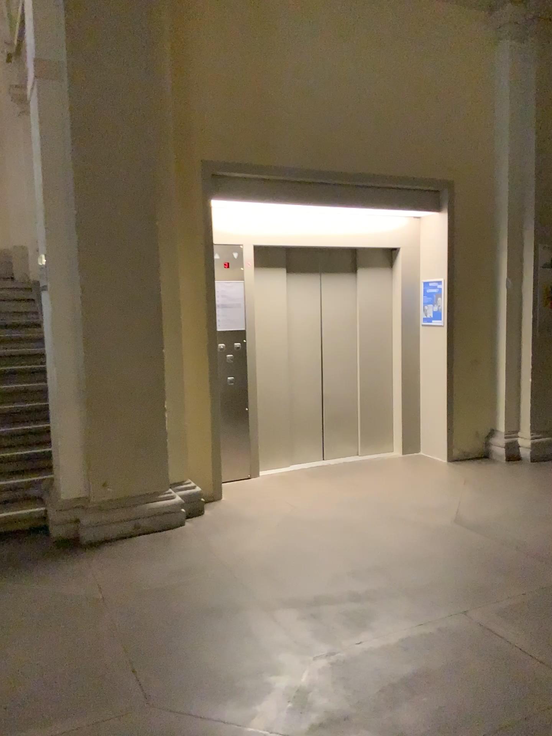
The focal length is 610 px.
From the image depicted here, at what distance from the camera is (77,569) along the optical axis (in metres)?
3.71

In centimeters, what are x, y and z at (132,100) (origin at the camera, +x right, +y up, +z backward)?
(-98, 179, -414)

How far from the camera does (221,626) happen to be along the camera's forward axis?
2.98m

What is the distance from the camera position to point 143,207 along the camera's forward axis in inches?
167

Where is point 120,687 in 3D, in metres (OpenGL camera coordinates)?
(-0.65, -1.33, -2.54)

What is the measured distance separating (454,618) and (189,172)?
142 inches

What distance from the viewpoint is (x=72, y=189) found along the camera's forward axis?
4.11 meters

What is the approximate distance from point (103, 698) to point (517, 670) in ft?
5.62

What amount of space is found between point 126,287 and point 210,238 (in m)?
0.96

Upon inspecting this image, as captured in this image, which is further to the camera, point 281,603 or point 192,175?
point 192,175

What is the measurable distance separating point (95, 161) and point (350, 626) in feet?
10.6

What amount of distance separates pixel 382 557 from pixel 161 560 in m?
1.36

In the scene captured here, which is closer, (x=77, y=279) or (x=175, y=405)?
(x=77, y=279)

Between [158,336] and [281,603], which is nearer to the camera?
[281,603]

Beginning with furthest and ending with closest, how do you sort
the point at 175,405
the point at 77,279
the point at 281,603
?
the point at 175,405 → the point at 77,279 → the point at 281,603

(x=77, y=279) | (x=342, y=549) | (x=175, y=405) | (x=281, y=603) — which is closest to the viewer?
(x=281, y=603)

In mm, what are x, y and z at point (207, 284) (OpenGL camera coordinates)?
(-550, 637, -4816)

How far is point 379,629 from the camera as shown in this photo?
2.93 metres

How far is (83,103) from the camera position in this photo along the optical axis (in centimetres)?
402

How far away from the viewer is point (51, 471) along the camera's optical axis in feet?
14.1

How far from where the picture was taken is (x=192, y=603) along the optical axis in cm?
322

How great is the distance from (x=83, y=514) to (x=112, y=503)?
205 mm

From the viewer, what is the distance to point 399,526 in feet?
14.0
